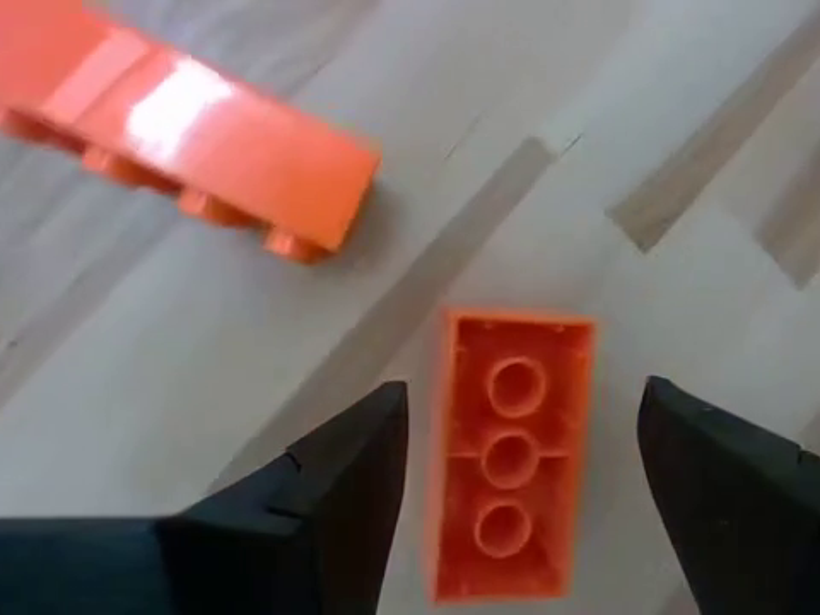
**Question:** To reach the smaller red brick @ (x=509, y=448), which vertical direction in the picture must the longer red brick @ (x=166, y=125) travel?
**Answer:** down

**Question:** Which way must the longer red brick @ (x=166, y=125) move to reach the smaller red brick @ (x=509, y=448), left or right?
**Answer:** right

